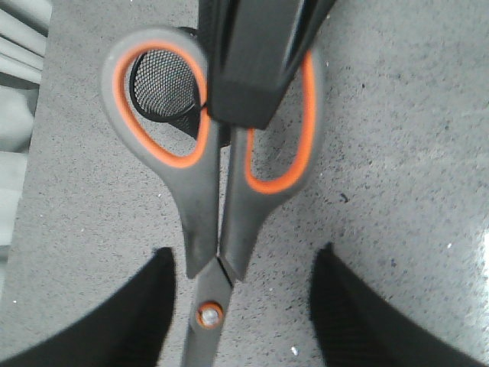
Guess how far the scissors near (199, 222) is from the lens. [m] Answer: About 0.134 m
Guess how far the black block near (257, 61) is from the lens. [m] Answer: About 0.113 m
For the next grasp on the scissors near (199, 222), shift left or shift right? Answer: Left
Which way and how far, horizontally and vertically, to line the fingers up with the black block near (257, 61)? [m] Answer: 0.004 m to the right, 0.062 m up
